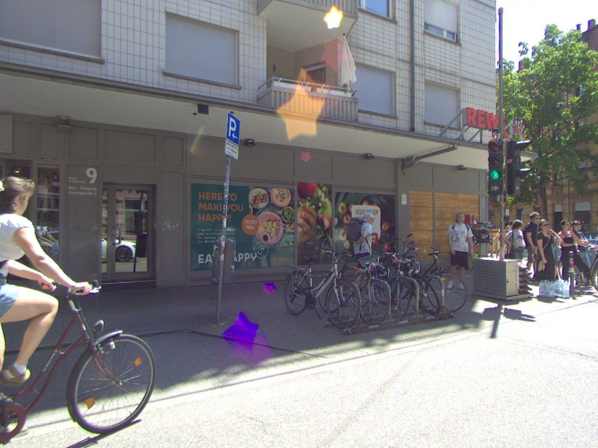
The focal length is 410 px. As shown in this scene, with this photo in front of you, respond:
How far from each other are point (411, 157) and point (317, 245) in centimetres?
415

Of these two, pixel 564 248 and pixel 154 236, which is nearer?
pixel 154 236

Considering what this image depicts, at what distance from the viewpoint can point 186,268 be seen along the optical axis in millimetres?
9175

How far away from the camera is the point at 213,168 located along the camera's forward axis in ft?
31.3

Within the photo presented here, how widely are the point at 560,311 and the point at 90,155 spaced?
371 inches

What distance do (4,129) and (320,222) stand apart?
7.33m

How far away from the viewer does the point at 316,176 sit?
36.4ft

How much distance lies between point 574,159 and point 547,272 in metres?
27.2

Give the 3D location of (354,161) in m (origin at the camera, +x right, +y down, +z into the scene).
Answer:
(1.60, -1.75, 11.85)

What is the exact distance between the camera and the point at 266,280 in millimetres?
10090

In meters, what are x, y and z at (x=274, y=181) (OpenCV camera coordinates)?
(-0.64, -1.06, 10.43)

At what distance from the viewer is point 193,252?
9195 millimetres

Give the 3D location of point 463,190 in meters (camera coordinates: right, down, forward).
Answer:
(5.75, -1.15, 14.42)

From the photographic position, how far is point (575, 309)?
740 centimetres

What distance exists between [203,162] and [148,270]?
2700 mm

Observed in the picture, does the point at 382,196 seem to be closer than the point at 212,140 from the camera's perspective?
No

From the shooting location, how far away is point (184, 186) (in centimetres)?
916

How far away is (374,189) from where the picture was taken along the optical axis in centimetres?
1223

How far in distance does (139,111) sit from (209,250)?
3.30 metres

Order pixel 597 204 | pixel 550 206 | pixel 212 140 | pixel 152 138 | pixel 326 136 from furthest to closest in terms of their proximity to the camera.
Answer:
pixel 550 206 → pixel 597 204 → pixel 326 136 → pixel 212 140 → pixel 152 138

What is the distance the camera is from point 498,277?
877 centimetres

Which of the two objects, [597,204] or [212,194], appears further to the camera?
[597,204]

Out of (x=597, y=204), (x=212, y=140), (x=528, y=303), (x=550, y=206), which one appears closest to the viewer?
(x=528, y=303)
